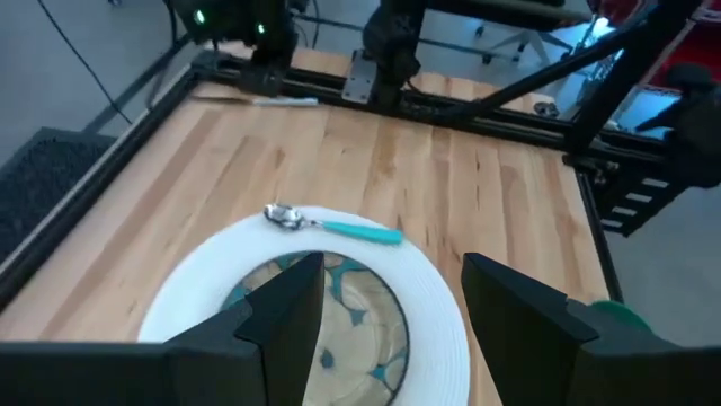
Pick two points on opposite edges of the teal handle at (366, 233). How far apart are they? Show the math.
Physical span: about 11.0 cm
Edges: (324, 228), (402, 238)
Span in pixels = sqrt((402 - 324)^2 + (238 - 228)^2) = 79 px
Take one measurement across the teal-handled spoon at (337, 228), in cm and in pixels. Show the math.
Physical span: about 19.2 cm
Edges: (264, 212), (400, 242)
Span in pixels = sqrt((400 - 264)^2 + (242 - 212)^2) = 139 px
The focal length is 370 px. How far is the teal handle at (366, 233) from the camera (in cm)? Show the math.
Distance = focal length * physical span / span in pixels = 370 * 11.0 / 79 = 51.5 cm
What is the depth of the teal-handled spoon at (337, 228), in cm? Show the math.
Distance = focal length * physical span / span in pixels = 370 * 19.2 / 139 = 51.1 cm
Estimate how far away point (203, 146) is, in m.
0.597
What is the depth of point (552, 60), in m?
2.420
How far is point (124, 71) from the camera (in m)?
2.023
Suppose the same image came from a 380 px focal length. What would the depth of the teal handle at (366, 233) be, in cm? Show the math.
Distance = focal length * physical span / span in pixels = 380 * 11.0 / 79 = 52.9 cm
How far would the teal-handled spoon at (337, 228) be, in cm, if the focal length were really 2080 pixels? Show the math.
Distance = focal length * physical span / span in pixels = 2080 * 19.2 / 139 = 287.3 cm
